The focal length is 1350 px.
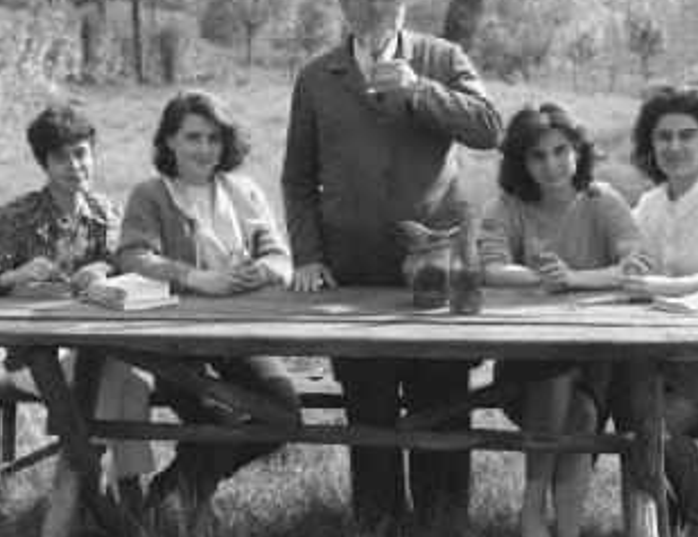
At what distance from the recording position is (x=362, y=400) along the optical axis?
13.2 feet

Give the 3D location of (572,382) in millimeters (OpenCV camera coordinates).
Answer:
(646, 329, 3903)

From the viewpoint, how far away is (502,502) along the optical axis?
4316mm

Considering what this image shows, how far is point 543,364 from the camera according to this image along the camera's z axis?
3751 millimetres

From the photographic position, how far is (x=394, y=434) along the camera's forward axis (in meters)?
3.67

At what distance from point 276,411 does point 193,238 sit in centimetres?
64

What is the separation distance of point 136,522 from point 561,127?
1688mm

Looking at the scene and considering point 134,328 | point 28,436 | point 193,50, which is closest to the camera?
point 134,328

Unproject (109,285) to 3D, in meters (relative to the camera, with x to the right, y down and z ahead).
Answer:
(-0.67, 0.05, 3.80)

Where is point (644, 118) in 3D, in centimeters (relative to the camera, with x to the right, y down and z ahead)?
(91, -46, 414)

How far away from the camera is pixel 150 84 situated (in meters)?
27.7

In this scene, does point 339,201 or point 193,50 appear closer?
point 339,201

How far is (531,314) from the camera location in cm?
352

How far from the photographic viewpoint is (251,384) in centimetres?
409

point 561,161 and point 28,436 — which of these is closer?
point 561,161

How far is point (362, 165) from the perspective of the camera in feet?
13.2

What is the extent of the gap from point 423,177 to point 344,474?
1.13 meters

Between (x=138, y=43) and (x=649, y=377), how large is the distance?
2647cm

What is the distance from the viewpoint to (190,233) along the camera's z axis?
409cm

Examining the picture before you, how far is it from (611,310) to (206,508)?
1.30 meters

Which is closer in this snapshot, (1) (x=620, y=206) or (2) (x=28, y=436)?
(1) (x=620, y=206)

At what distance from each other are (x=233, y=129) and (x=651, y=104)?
1.27 meters

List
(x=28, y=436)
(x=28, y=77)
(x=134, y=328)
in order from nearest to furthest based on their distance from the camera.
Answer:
(x=134, y=328) → (x=28, y=436) → (x=28, y=77)
